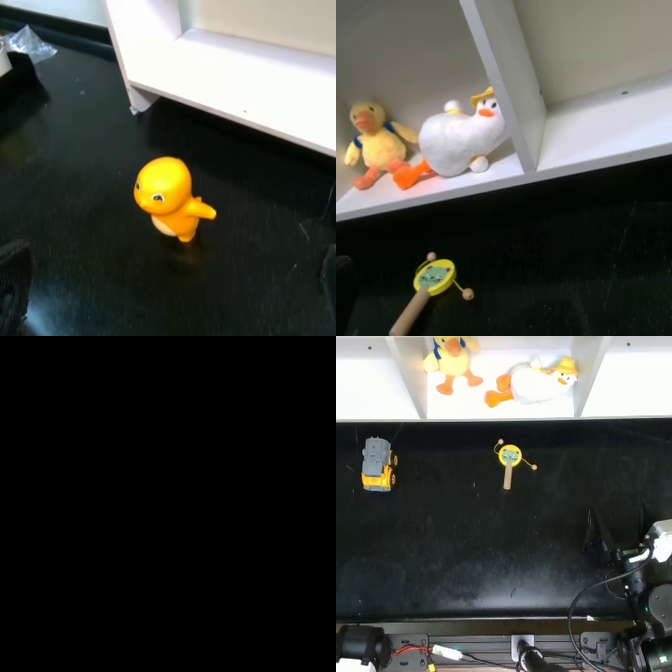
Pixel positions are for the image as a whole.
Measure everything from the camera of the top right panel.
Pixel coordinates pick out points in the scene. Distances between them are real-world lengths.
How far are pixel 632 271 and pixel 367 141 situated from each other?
395 mm

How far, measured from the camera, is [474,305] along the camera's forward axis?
310mm

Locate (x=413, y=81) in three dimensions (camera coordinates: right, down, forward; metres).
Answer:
(-0.141, -0.135, 0.477)

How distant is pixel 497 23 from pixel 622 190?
0.801 feet

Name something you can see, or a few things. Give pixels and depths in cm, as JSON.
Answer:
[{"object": "yellow plush duck", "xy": [374, 140], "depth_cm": 46.0}, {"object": "small rattle drum", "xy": [429, 279], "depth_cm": 35.1}, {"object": "white shelf", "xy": [653, 111], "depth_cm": 34.3}, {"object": "white plush goose", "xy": [457, 140], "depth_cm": 34.4}]

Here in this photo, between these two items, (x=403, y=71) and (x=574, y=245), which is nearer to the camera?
(x=574, y=245)

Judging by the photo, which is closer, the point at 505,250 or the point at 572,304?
the point at 572,304

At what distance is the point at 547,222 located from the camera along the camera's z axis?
383 mm

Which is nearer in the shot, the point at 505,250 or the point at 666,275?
the point at 666,275

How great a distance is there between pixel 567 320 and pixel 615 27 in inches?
14.99

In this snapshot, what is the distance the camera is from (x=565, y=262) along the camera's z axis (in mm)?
317

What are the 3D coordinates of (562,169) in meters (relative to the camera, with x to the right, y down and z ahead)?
(0.059, 0.001, 0.310)

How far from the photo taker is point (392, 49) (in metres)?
0.459

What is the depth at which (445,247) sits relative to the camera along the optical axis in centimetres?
41.1

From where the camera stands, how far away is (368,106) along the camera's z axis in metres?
0.457

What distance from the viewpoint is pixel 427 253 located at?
0.416m

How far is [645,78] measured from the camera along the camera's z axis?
1.462 feet

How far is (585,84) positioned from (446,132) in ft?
0.802
